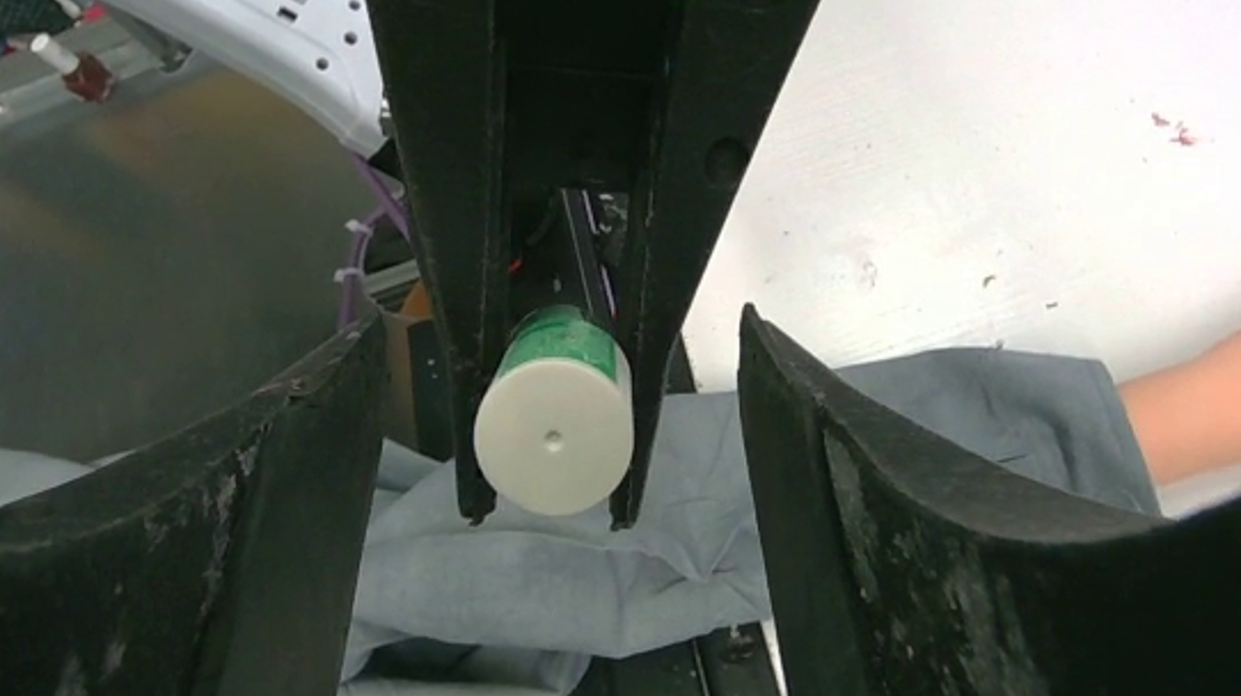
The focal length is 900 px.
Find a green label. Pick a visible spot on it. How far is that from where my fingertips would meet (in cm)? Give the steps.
Where the fingertips would meet: pixel (562, 336), depth: about 14.9 cm
Green label: pixel (555, 333), depth: about 14.7 cm
Ahead = object depth - fingertip depth = 14.7 - 14.9 = -0.2 cm
Right of the fingertips: about -0.1 cm
Down from the fingertips: about -0.1 cm
Distance = sqrt(ahead^2 + right^2 + down^2) = sqrt((-0.2)^2 + (-0.1)^2 + (-0.1)^2) = 0.2 cm
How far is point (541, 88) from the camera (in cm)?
17.9
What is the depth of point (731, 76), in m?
0.15
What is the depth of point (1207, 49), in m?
0.49
